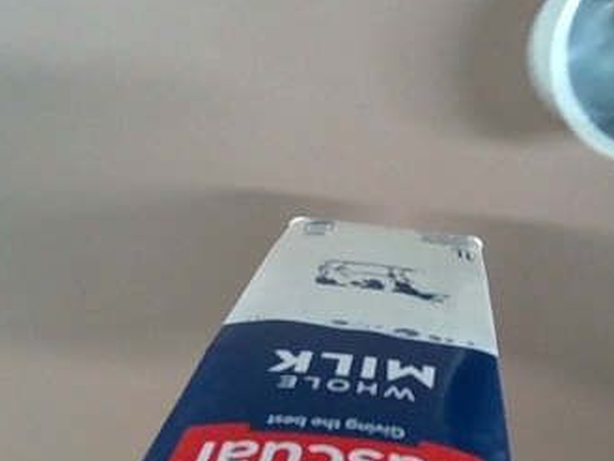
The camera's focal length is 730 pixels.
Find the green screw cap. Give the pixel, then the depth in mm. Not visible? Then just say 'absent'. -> absent
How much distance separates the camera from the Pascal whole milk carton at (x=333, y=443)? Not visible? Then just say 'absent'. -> Approximately 128 mm.
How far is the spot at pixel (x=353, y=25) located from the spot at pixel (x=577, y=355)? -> Approximately 218 mm.
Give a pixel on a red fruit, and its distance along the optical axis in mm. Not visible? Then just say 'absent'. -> absent
